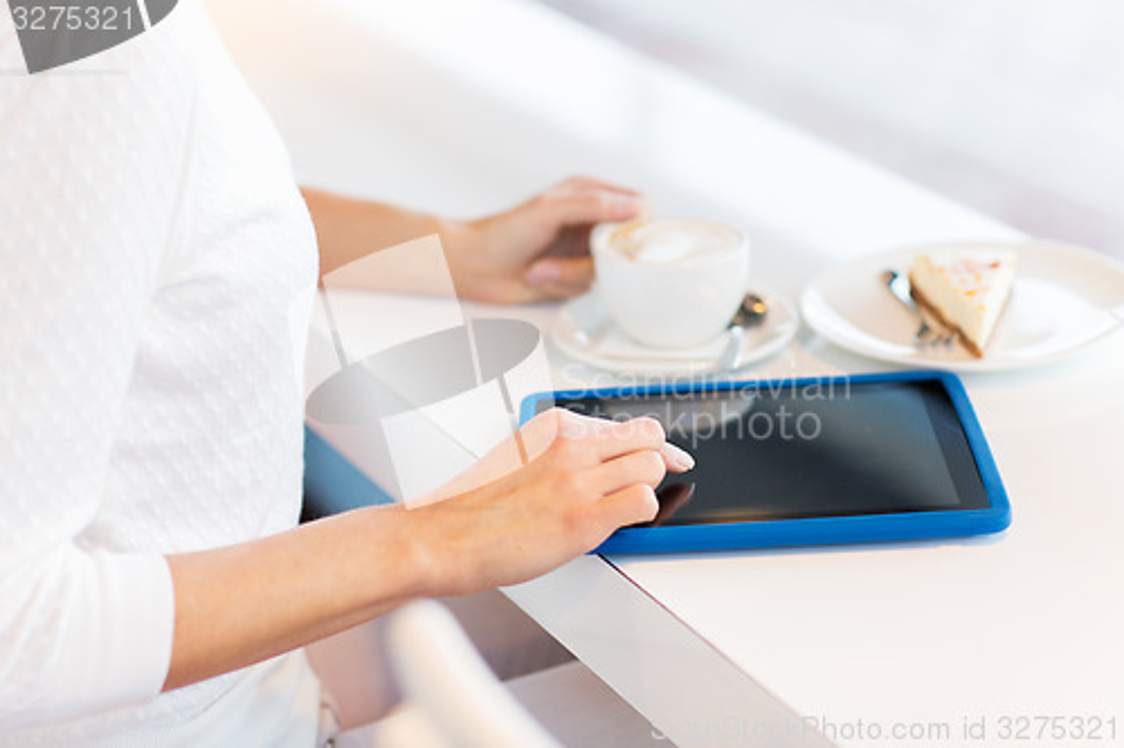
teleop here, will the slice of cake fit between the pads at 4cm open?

no

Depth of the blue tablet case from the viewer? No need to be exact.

100cm

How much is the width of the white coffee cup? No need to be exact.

9cm

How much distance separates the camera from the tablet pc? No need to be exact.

105cm

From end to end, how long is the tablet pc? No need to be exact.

25cm

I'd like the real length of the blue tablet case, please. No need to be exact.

24cm

